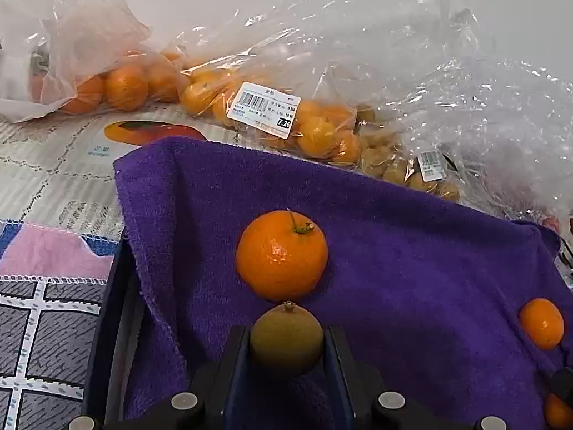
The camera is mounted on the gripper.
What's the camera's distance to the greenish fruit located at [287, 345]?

105 mm

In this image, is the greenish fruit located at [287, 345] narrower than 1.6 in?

Yes

